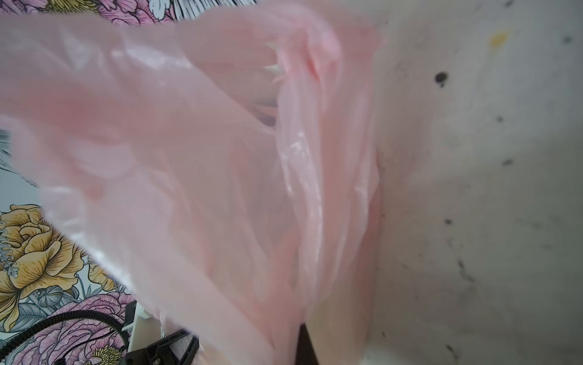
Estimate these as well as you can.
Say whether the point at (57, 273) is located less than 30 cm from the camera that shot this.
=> no
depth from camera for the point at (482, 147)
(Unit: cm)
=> 6.4
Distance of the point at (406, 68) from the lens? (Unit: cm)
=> 9.0
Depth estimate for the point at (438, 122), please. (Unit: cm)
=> 7.6
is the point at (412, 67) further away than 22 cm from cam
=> no
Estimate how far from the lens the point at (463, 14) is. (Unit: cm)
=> 7.2
